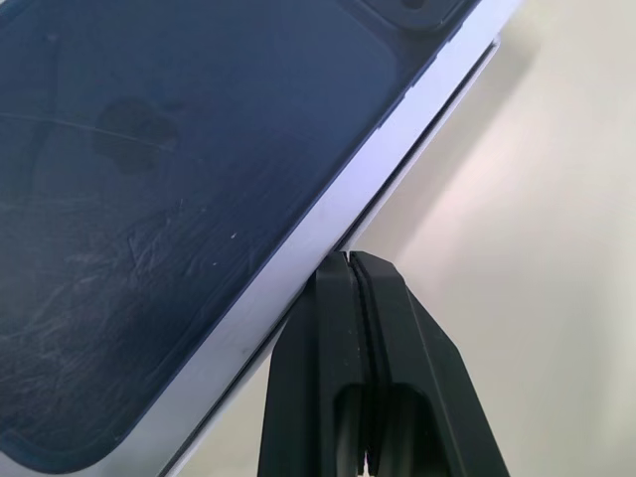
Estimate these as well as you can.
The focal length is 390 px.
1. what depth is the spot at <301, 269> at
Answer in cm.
9
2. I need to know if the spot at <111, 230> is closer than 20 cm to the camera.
Yes
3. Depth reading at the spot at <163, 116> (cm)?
10
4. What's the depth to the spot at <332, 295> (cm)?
7
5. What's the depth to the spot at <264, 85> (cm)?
10
